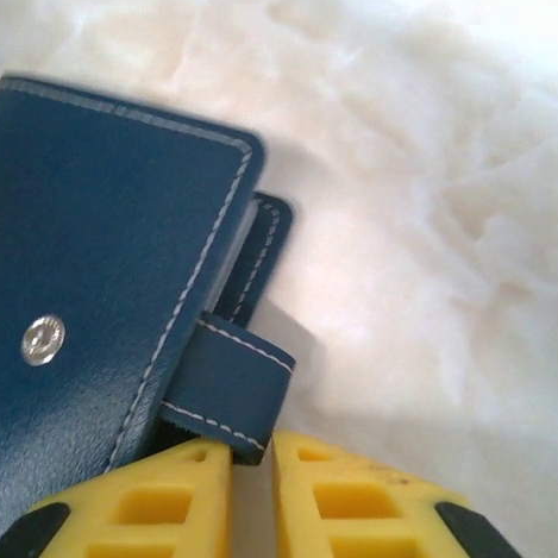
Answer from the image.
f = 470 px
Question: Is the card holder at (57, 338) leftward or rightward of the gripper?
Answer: From what I can see, left.

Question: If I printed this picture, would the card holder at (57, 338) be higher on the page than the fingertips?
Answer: Yes.

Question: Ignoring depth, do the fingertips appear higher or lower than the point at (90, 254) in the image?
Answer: In the image, the fingertips appear lower than the point at (90, 254).

